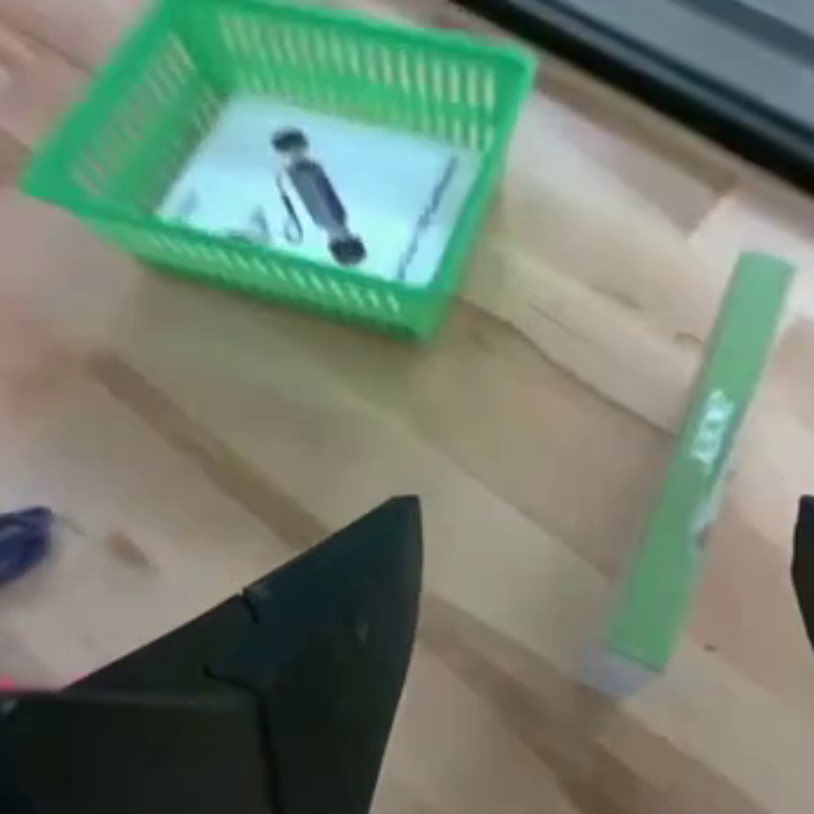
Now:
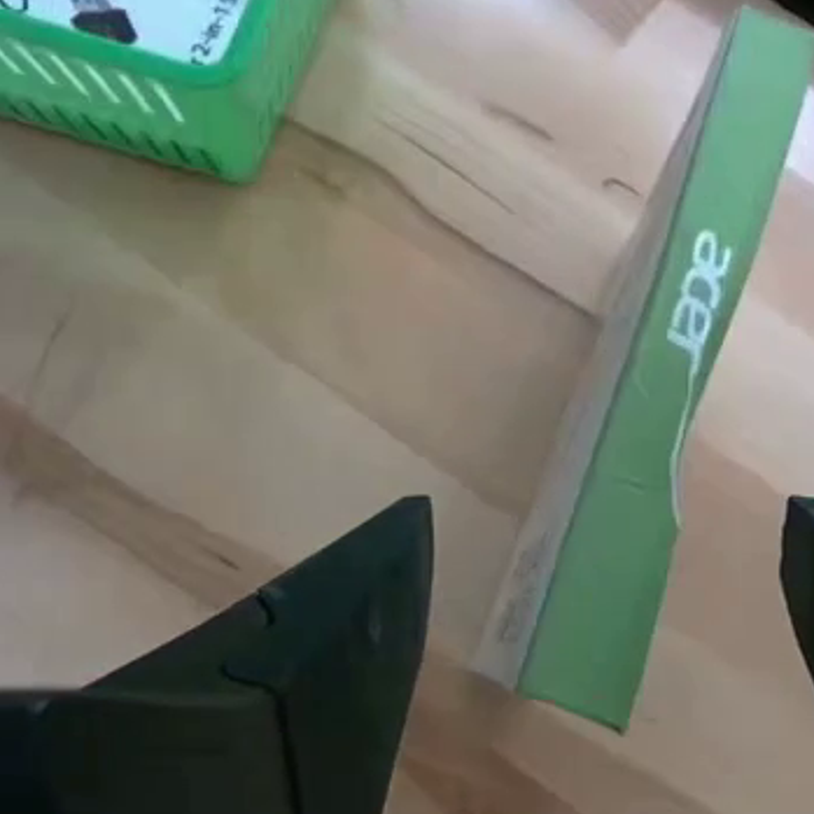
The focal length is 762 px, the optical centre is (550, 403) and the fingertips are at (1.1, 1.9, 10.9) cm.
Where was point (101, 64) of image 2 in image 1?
[358, 284]
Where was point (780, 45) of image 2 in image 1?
[765, 268]
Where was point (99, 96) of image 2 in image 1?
[350, 300]
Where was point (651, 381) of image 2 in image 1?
[681, 479]
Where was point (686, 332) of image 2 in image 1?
[704, 450]
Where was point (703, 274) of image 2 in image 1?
[714, 416]
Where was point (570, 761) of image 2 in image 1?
[646, 751]
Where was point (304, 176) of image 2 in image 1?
[466, 336]
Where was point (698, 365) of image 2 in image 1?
[710, 470]
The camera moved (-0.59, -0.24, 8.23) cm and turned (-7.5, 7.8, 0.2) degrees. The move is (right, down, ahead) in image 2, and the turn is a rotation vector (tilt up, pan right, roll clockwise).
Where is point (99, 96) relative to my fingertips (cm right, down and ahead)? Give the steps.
Same point in image 1: (350, 300)
Lens distortion: small
Corrected for the turn = (350, 300) rotated by (7.5, -7.8, -0.2) degrees = (226, 189)
Parallax in x = 226 - 99 = 127 px
Pixels from centre = 226 - 550 = -324 px
Depth = (focal length * move right - pixels from centre * move ahead) / parallax = (762 * (-0.59) - (-324) * 8.23) / 127 = (-449.58 - (-2666.52)) / 127 = 2216.94 / 127 = 17.5 cm
Right of the camera ~ -10.5 cm
Down from the camera ~ -7.1 cm
Offset = (right, down, depth) - fingertips = (-10.5, -7.1, 17.5) - (1.1, 1.9, 10.9) = (-11.6, -9.0, 6.6) cm
If I closed now, would that point be between the fingertips? no
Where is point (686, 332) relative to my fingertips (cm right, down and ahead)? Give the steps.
Same point in image 1: (704, 450)
Lens distortion: small
Corrected for the turn = (704, 450) rotated by (7.5, -7.8, -0.2) degrees = (598, 350)
Parallax in x = 598 - 686 = -88 px
Pixels from centre = 598 - 550 = 48 px
Depth = (focal length * move right - pixels from centre * move ahead) / parallax = (762 * (-0.59) - 48 * 8.23) / (-88) = (-449.58 - 395.04) / (-88) = -844.62 / (-88) = 9.6 cm
Right of the camera = (x - centre x) * depth / focal length = (686 - 550) * 9.6 / 762 = 1.7 cm
Down from the camera = (y - centre y) * depth / focal length = (332 - 403) * 9.6 / 762 = -0.9 cm
Offset = (right, down, depth) - fingertips = (1.7, -0.9, 9.6) - (1.1, 1.9, 10.9) = (0.6, -2.8, -1.3) cm
If I closed now, would that point be between the fingertips? no
